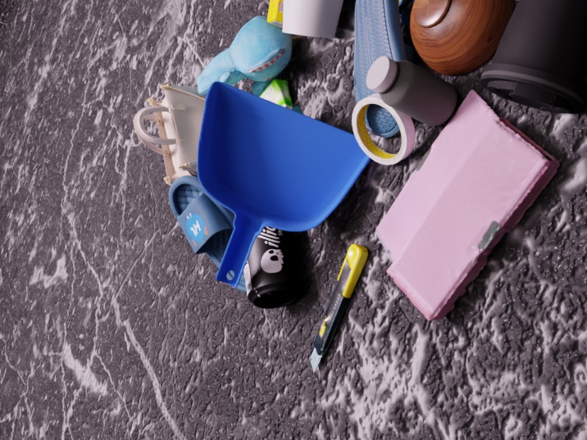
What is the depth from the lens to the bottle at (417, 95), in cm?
91.8
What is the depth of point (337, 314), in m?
1.00
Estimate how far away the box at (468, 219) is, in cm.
88.0
